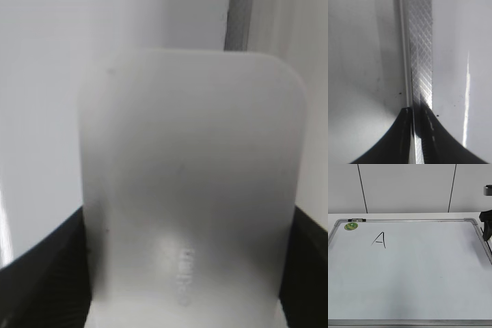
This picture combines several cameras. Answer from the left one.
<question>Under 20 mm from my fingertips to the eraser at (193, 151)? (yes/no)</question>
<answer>no</answer>
